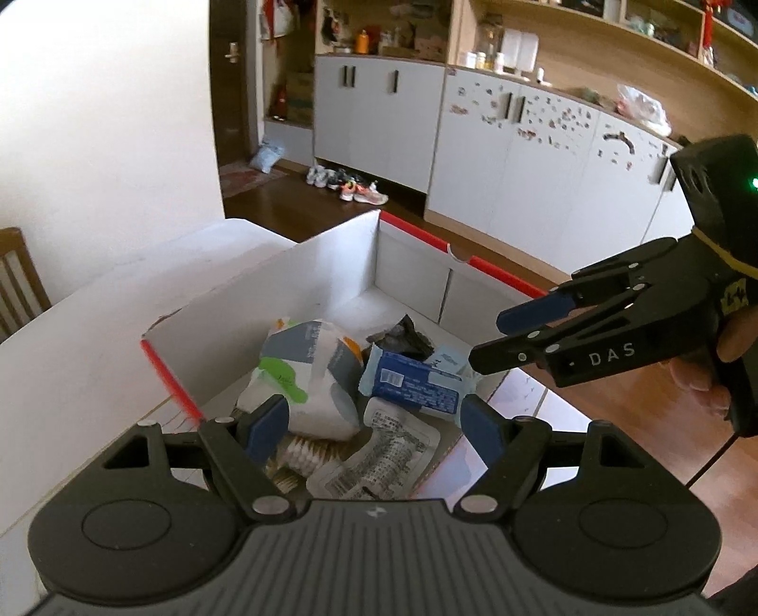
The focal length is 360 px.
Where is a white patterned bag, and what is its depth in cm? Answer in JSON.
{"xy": [303, 375], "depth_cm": 26.1}
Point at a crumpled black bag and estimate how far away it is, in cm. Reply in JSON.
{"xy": [403, 337], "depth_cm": 33.4}
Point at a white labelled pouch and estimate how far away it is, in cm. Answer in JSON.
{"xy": [379, 455], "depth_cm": 26.5}
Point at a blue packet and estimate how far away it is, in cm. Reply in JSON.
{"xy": [417, 386], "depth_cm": 29.8}
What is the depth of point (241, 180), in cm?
245.1
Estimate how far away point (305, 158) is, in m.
2.487
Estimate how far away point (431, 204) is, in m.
2.050
